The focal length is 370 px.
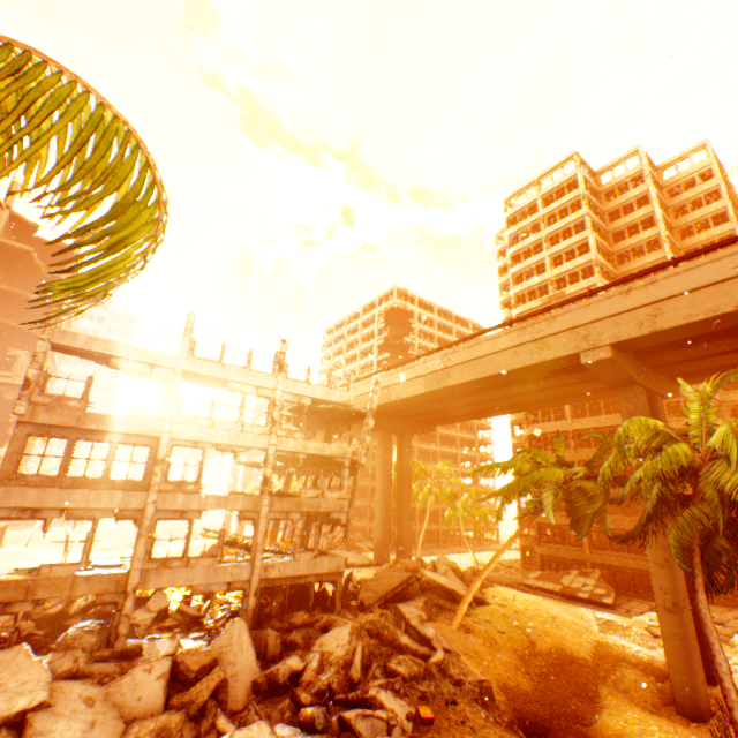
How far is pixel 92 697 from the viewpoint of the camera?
461 inches

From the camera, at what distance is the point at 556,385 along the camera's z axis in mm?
27812

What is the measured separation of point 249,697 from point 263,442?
9972mm

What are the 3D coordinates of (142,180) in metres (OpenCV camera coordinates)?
(-1.54, -1.28, 2.50)

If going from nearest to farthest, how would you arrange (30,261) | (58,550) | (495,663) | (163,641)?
(163,641) < (495,663) < (30,261) < (58,550)

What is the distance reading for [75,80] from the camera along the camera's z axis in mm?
2586

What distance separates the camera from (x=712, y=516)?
458 inches

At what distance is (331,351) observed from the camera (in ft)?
255

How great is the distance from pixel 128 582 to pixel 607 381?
86.1 feet

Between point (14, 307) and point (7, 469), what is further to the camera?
point (14, 307)

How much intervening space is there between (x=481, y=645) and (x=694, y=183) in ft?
184

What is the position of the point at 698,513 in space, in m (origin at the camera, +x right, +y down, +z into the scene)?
(10.55, 4.64, 11.82)

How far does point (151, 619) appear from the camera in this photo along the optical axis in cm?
1791

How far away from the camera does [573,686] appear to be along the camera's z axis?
19.1 metres

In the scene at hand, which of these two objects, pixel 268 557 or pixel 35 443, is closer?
pixel 268 557

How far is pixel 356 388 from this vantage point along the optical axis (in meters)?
39.1

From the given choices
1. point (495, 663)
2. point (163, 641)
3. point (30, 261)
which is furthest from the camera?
point (30, 261)

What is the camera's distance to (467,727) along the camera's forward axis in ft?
37.9

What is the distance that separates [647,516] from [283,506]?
52.5ft

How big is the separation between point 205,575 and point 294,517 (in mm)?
4694

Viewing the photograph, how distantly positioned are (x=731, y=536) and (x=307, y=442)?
1750cm

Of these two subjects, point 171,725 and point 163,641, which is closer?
point 171,725

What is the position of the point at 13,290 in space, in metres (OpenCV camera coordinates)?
(-32.60, -7.24, 33.81)
